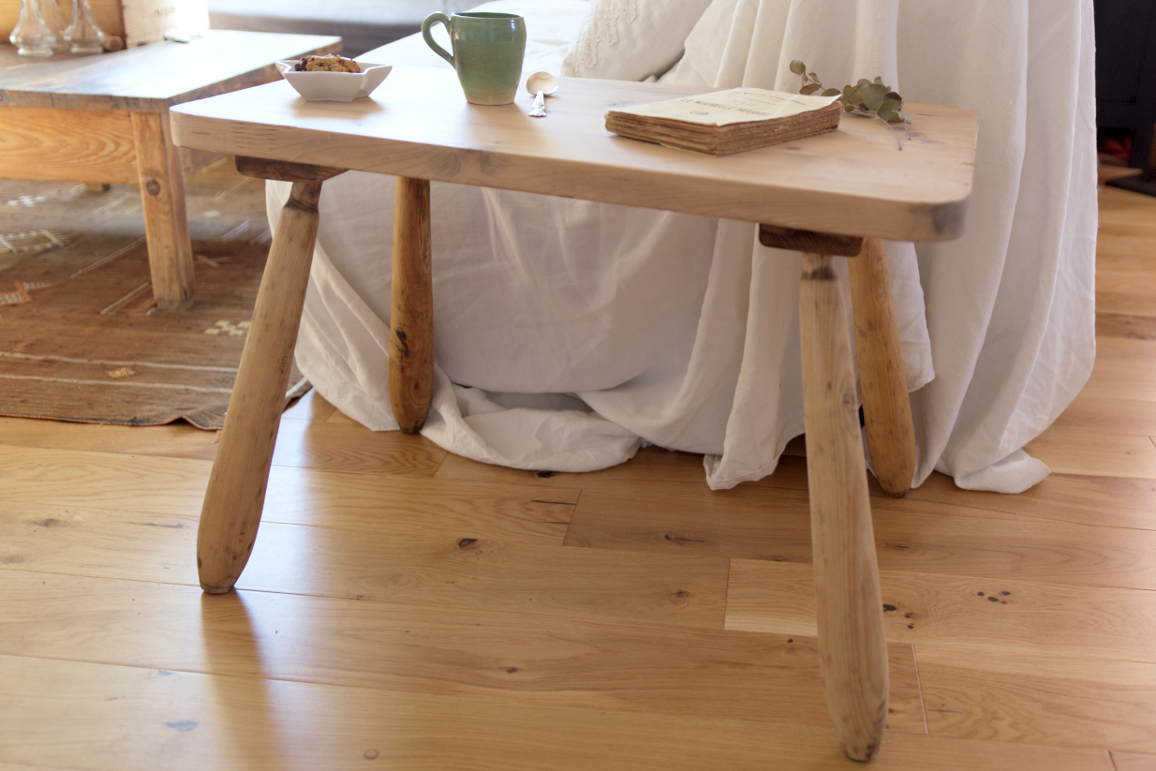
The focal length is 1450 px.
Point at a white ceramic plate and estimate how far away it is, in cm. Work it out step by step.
Position in the image: (334, 82)
Edge pixels: (282, 77), (384, 79)
Apparent size = √((384 − 282)² + (79 − 77)²) = 102 px
True size ≈ 10.4 cm
Depth = focal length × true size / apparent size = 1450 × 10.4 / 102 = 147.8 cm
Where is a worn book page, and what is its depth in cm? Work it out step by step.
Position in the image: (730, 107)
Edge pixels: (614, 111), (838, 97)
Apparent size = √((838 − 614)² + (111 − 97)²) = 224 px
True size ≈ 21.8 cm
Depth = focal length × true size / apparent size = 1450 × 21.8 / 224 = 141.1 cm
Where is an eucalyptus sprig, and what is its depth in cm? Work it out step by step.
Position in the image: (859, 97)
Edge pixels: (791, 69), (910, 118)
Apparent size = √((910 − 791)² + (118 − 69)²) = 129 px
True size ≈ 13.1 cm
Depth = focal length × true size / apparent size = 1450 × 13.1 / 129 = 147.2 cm
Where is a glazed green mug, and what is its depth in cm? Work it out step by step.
Position in the image: (482, 52)
Edge pixels: (442, 13), (517, 93)
Apparent size = √((517 − 442)² + (93 − 13)²) = 110 px
True size ≈ 11.3 cm
Depth = focal length × true size / apparent size = 1450 × 11.3 / 110 = 149.0 cm
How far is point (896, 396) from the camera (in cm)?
169.4
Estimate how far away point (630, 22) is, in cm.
182.0
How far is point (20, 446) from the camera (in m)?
1.899
